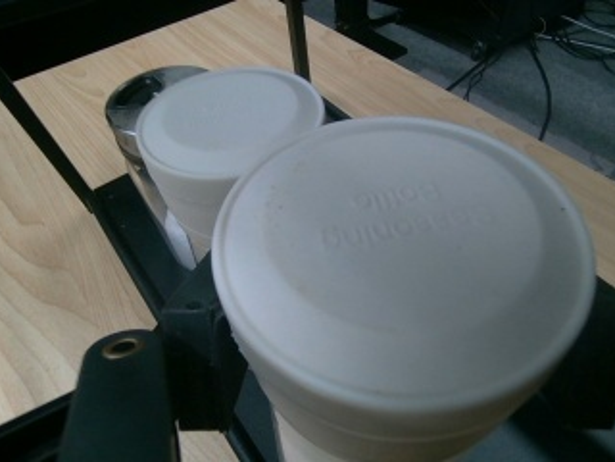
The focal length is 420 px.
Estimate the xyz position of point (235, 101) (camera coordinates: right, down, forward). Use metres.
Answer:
(-0.022, -0.039, 0.129)

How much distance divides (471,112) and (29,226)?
36.0 centimetres

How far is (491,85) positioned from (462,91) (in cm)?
11.8

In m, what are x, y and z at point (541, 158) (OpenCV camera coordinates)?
(0.183, -0.057, 0.315)

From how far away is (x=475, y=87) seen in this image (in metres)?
1.49

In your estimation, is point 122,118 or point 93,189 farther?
point 93,189

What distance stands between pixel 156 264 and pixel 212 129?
164 mm

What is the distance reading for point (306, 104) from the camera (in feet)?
0.41

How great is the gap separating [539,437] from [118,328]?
0.759ft

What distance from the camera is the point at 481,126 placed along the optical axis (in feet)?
1.13

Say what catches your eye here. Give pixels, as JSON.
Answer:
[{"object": "white-lidded jar", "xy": [402, 280]}]

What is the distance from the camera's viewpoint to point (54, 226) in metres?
0.31

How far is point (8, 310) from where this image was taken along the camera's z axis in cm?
26.9

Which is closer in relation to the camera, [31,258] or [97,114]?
[31,258]

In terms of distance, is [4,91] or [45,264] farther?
[45,264]

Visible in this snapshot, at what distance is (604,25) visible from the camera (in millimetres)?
1651

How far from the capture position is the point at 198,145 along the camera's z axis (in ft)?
0.38

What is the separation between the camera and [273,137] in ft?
0.38
